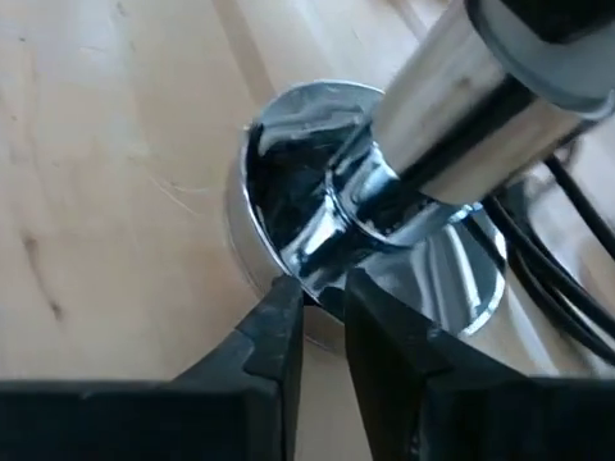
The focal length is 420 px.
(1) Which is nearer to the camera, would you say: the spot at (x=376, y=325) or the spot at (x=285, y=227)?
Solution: spot at (x=376, y=325)
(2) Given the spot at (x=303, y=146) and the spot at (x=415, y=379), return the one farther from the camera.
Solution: spot at (x=303, y=146)
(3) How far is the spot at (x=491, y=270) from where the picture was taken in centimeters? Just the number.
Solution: 14.9
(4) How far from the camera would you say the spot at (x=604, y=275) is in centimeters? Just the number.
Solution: 20.0
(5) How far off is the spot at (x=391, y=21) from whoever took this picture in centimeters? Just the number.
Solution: 22.9
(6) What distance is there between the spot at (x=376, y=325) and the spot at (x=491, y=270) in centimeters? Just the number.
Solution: 8.6
